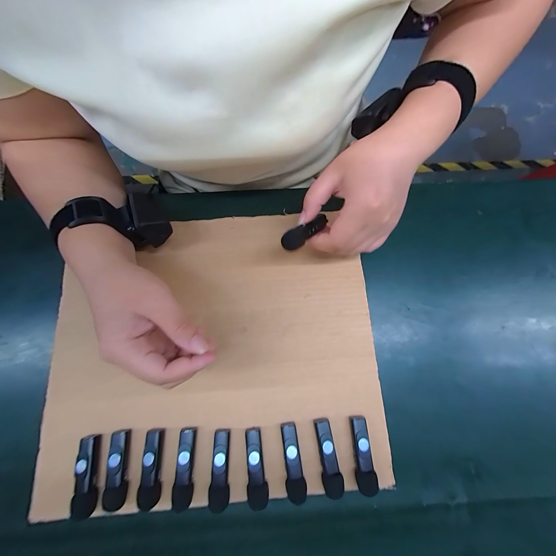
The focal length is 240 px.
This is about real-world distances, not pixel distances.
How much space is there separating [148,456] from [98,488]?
0.186ft

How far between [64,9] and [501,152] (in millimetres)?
1671

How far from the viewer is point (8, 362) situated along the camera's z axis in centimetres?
25.8

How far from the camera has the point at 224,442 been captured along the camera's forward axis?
233 millimetres

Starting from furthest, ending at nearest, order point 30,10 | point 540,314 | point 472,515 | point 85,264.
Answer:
point 540,314, point 472,515, point 85,264, point 30,10

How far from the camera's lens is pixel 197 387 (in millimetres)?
258

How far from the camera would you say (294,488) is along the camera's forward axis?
0.731ft

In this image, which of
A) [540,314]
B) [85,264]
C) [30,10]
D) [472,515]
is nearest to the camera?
[30,10]

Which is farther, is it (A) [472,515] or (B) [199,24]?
(A) [472,515]

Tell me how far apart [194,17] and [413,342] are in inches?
13.19

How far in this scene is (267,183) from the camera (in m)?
0.327

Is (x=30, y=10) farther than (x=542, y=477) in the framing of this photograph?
No

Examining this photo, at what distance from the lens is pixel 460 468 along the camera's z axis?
24.2cm

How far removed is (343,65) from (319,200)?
96 mm

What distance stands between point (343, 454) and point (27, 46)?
39.2 centimetres

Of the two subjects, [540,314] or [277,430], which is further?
[540,314]

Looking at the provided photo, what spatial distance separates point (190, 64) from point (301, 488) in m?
0.354

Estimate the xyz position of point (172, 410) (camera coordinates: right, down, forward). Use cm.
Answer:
(-11.1, 13.9, 25.2)

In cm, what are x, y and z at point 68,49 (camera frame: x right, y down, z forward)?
(-13.1, -14.3, 14.9)

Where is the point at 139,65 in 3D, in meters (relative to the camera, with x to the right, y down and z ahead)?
(-0.092, -0.142, 0.160)

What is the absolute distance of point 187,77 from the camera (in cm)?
16.6

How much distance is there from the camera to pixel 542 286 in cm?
29.3

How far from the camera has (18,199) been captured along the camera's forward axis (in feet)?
1.186
